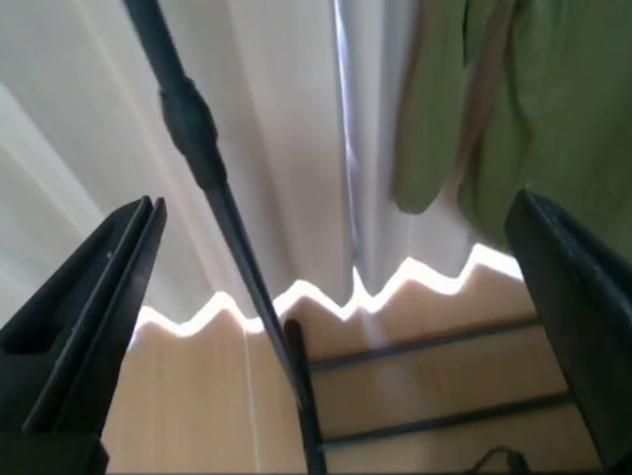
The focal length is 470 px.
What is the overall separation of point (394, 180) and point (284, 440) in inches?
23.44

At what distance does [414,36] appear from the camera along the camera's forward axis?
1.837 feet

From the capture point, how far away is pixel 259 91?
617 millimetres

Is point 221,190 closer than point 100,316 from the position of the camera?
No

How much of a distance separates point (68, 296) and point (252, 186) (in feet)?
2.117

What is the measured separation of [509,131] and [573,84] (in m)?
0.100

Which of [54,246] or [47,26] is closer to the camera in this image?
[47,26]

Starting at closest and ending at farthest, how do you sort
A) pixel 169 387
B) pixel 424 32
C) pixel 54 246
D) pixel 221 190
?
pixel 221 190
pixel 424 32
pixel 54 246
pixel 169 387

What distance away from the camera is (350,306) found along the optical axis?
112.2 cm

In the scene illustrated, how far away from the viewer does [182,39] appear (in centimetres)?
50.5

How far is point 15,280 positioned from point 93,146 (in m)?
0.400

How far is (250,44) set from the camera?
21.56 inches

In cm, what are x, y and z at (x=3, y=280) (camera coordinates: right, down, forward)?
(-56.4, 7.7, 82.5)

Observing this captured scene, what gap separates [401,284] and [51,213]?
75.7cm

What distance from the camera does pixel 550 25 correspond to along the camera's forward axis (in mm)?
405

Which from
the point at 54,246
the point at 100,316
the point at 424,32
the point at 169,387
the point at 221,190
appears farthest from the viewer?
the point at 169,387

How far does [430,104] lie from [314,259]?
0.498m

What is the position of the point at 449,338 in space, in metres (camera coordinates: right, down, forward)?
(0.292, 0.221, 1.055)

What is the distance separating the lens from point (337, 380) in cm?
103.8

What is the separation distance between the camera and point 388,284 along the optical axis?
1122 mm

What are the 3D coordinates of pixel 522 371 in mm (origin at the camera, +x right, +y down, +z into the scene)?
(433, 280, 1005)

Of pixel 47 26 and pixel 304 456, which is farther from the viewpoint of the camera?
pixel 304 456

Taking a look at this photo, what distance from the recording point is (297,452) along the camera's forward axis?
0.967m
